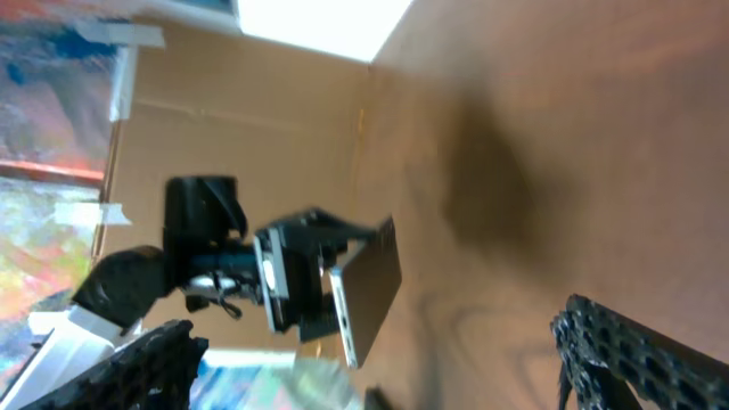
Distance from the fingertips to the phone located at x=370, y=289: 0.208 m.
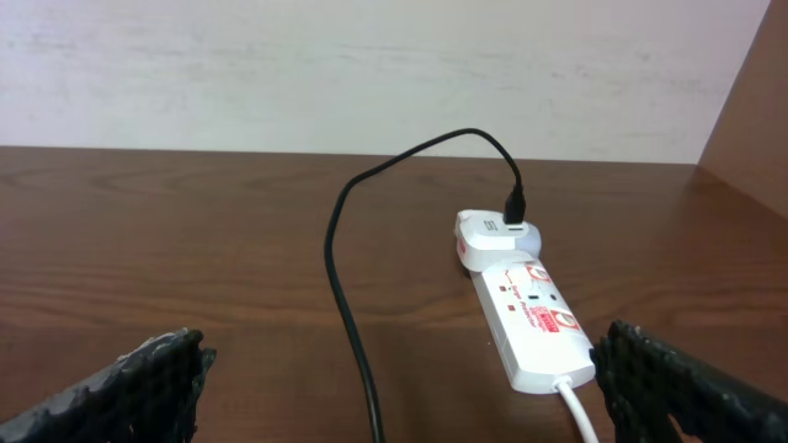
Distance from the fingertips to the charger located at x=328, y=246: 0.316 m.
